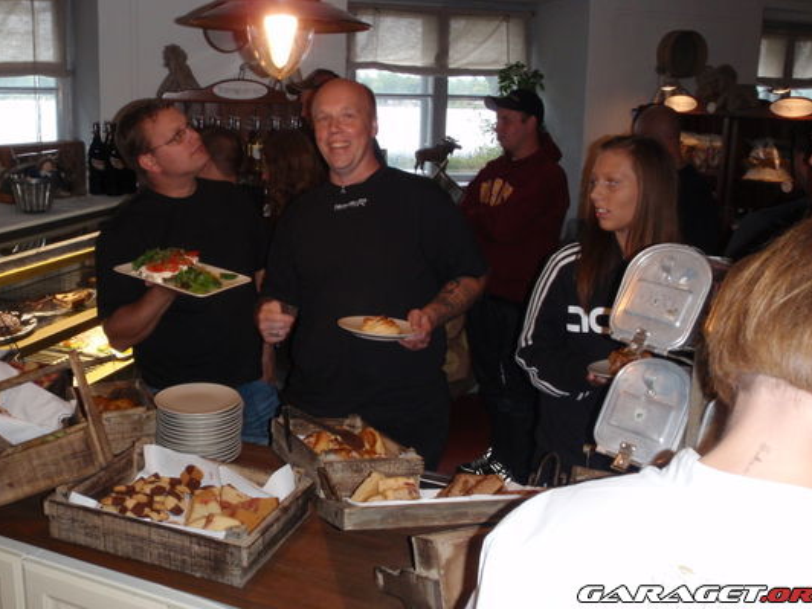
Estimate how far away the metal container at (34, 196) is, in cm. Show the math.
Edge pixels: (11, 189), (53, 189)
Real size: about 16.7 cm
Size in pixels = 53 - 11 = 42 px
Focal length: about 790 px
Depth = focal length * real size / size in pixels = 790 * 16.7 / 42 = 314.1 cm
